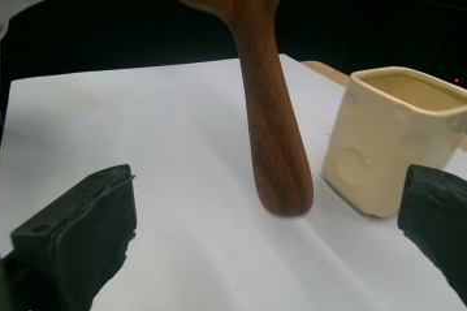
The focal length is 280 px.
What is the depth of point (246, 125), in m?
0.37
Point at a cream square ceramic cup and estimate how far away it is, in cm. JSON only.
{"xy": [409, 113], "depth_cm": 19.2}
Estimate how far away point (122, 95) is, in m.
0.41
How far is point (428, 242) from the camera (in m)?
0.08
